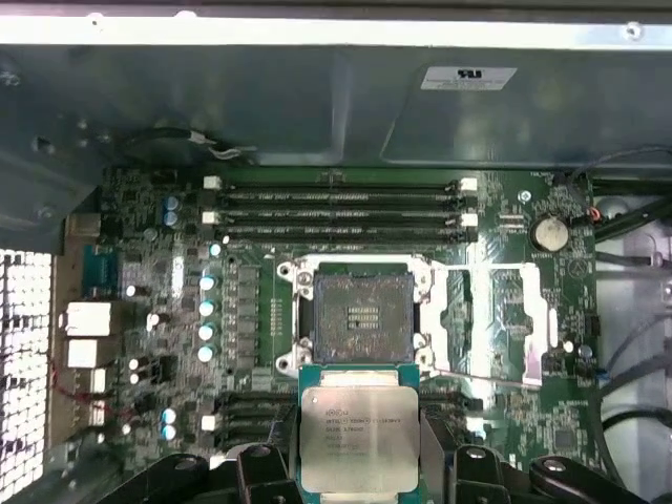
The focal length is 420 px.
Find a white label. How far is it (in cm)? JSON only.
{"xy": [466, 76], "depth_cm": 14.4}
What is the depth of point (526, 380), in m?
0.204
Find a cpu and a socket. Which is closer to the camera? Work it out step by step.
Cpu: at (357, 436), depth: about 15.0 cm
Socket: at (361, 314), depth: about 24.8 cm
Comparison: 15.0 < 24.8
Closer: cpu
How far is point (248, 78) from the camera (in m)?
0.150
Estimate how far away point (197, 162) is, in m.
0.249
